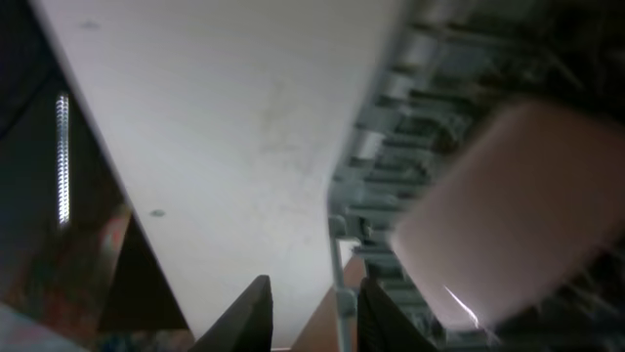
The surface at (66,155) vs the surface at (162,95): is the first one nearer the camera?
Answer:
No.
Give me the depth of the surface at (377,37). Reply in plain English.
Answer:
The range from the camera to the surface at (377,37) is 27.0 centimeters.
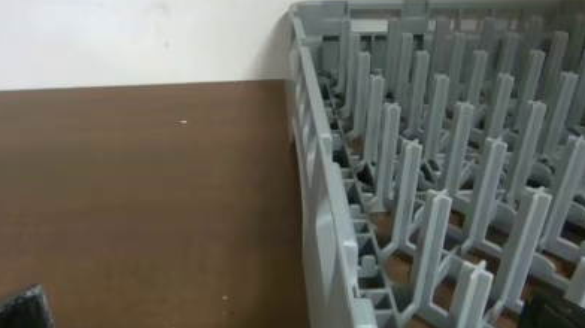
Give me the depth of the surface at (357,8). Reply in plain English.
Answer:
The range from the camera to the surface at (357,8) is 56.0 centimeters.
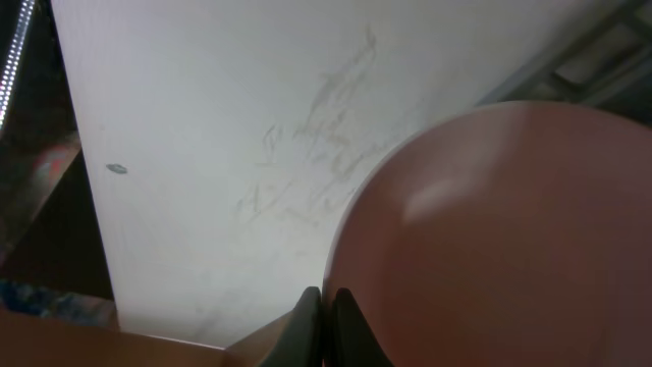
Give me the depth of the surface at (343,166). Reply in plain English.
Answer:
The range from the camera to the surface at (343,166) is 29.8 centimeters.
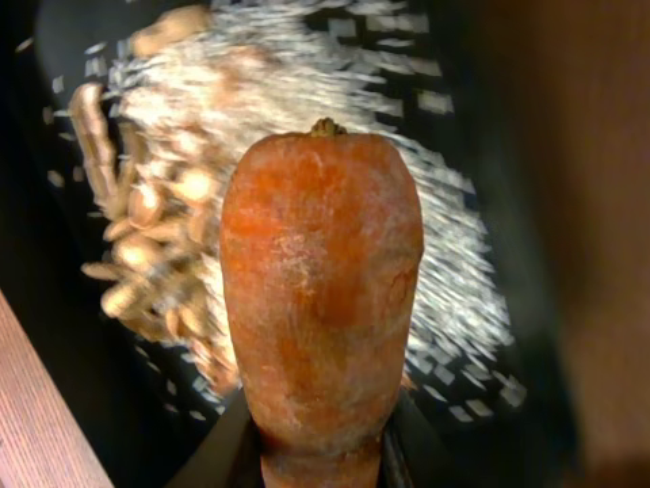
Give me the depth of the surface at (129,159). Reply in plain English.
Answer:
The range from the camera to the surface at (129,159) is 18.1 centimeters.
